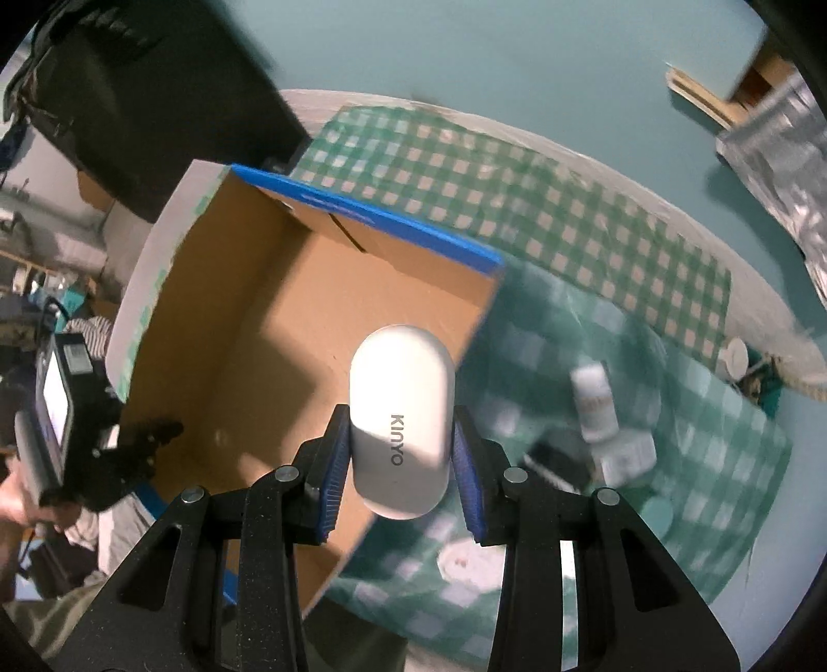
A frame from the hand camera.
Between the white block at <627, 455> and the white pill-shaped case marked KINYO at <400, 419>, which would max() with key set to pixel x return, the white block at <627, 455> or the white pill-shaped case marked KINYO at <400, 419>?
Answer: the white block
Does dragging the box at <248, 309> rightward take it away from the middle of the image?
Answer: no
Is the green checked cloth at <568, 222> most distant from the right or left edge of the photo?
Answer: left
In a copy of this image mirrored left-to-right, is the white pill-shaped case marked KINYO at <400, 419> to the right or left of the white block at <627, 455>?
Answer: right
